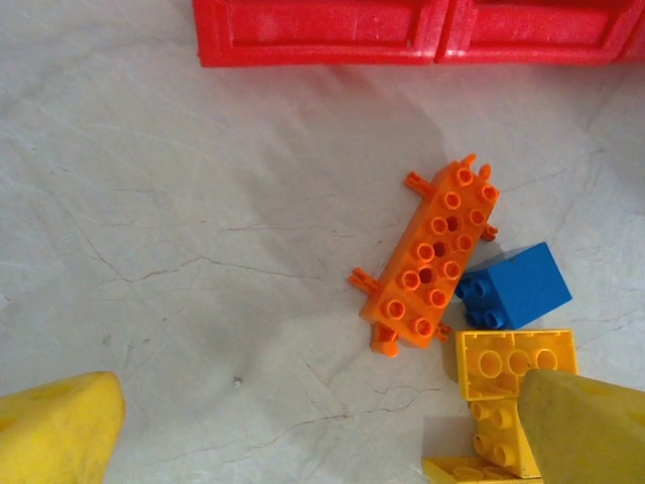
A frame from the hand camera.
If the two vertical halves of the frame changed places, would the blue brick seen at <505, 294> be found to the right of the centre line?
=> no
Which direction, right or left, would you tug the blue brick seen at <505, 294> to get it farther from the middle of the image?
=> right
